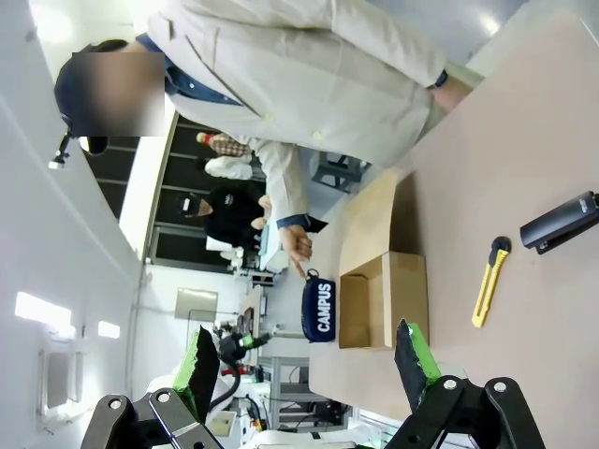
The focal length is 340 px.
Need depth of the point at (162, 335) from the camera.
5523 millimetres
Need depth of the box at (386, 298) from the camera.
615 millimetres
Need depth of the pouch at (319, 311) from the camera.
1055 millimetres
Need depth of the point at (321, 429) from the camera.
2334 millimetres
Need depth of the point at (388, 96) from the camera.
697 millimetres
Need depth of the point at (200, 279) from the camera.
6079 millimetres
